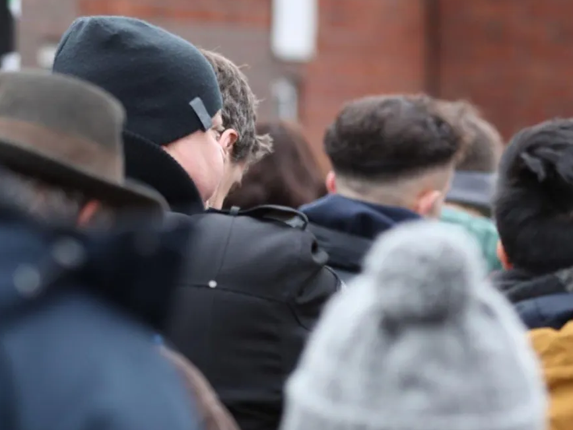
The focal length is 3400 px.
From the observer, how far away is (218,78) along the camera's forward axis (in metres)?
7.35

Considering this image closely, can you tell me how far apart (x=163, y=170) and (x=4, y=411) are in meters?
3.60

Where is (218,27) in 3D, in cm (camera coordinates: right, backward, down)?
(-36, -1810, -100)

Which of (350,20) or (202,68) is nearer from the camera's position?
(202,68)

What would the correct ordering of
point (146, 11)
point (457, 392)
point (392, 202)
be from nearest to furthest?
point (457, 392) < point (392, 202) < point (146, 11)

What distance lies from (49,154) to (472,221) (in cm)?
600

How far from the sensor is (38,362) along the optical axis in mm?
2905

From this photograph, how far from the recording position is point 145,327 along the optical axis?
320cm

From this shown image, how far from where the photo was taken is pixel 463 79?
73.0ft

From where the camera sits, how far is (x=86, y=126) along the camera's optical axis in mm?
4962

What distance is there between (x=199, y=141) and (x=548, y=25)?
50.7ft

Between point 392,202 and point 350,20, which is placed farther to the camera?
point 350,20

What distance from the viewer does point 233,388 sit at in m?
6.50

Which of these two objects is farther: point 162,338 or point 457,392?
point 162,338

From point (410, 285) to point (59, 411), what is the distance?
0.79 m

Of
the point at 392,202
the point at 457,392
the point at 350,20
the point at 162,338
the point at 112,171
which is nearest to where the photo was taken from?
the point at 457,392

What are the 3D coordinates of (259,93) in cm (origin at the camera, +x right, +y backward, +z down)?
(-15, -1858, -66)

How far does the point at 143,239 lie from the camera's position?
10.3 ft

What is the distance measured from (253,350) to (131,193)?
1.64 m

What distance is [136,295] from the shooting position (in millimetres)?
3129

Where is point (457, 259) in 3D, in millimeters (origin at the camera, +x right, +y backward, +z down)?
(183, -3619, 47)

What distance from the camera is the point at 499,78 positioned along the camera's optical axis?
2221 centimetres

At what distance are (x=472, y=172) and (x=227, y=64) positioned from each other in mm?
4203
